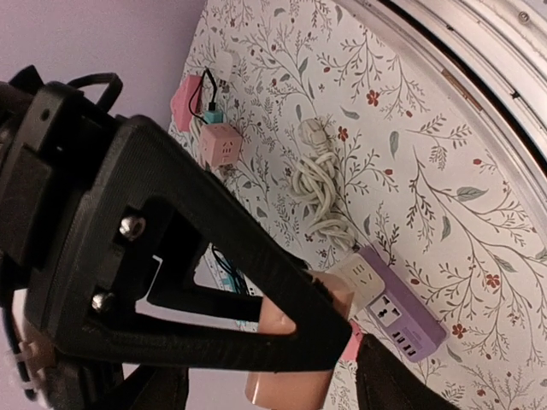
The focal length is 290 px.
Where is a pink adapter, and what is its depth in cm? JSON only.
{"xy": [220, 141], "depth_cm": 50.5}
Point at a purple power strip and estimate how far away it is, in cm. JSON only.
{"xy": [397, 311], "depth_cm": 29.8}
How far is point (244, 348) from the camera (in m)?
0.067
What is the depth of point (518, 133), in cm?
19.1
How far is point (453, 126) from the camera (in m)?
0.240
